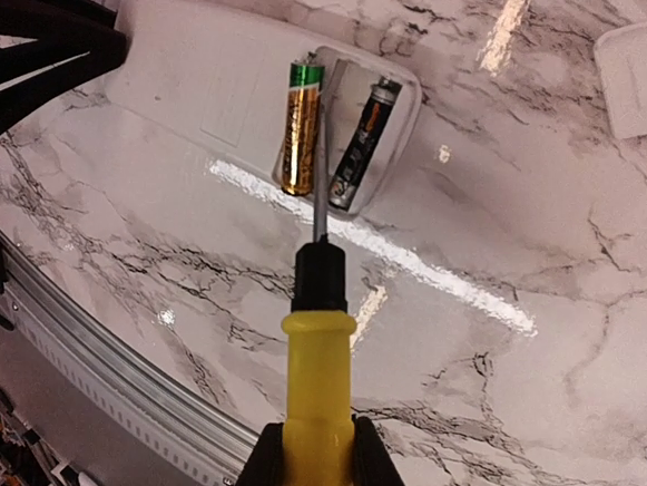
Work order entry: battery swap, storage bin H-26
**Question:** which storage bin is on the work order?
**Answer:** The storage bin is H-26.

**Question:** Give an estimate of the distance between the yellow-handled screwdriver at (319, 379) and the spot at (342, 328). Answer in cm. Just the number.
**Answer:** 1.3

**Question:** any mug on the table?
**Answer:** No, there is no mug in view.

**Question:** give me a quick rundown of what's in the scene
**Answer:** A gripper is holding a yellow-handled screwdriver with its tip between two batteries in an open white plastic device. The device lies on a glossy white surface with dark marble veining. A curved metallic rail runs along the lower left, and part of another white plastic piece shows at the right edge.

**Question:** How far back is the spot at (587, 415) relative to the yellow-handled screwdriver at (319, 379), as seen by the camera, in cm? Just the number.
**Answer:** 5.5

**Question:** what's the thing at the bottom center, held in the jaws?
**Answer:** It's a screwdriver with a yellow and black handle.

